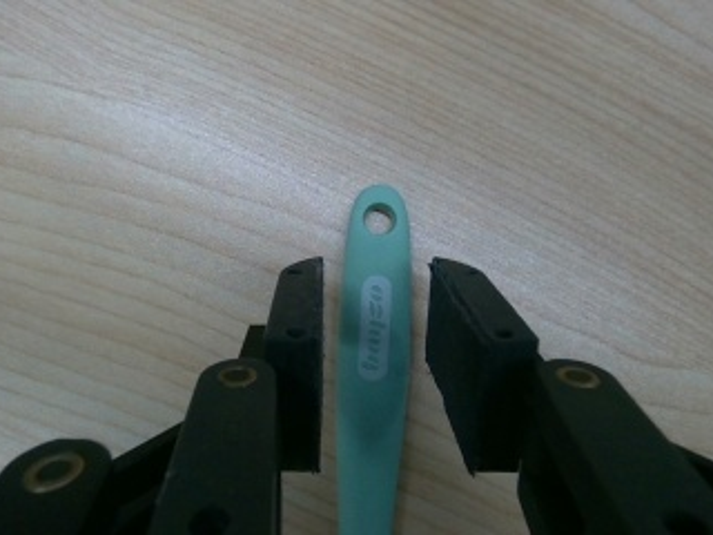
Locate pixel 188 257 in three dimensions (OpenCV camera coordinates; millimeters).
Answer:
(-43, -3, 123)

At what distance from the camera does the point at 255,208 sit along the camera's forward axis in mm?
124

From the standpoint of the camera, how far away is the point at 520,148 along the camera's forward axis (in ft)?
0.417

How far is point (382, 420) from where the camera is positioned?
0.096 m

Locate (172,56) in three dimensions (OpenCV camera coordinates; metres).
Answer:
(-0.049, -0.056, 0.125)

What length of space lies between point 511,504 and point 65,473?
106mm

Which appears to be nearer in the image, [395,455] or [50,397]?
[395,455]

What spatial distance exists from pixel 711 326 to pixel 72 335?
0.538 ft

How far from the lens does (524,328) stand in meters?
0.076

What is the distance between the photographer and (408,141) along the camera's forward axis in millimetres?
126

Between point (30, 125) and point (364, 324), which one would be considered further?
point (30, 125)

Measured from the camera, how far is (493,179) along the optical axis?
0.415 feet

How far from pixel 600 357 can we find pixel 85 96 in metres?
0.150

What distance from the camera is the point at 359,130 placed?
12.6cm

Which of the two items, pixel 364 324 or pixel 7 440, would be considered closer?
pixel 364 324

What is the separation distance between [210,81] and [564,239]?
101 millimetres

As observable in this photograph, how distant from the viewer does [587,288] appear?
4.97 inches

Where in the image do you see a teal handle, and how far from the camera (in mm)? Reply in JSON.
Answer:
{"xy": [375, 368], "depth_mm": 97}
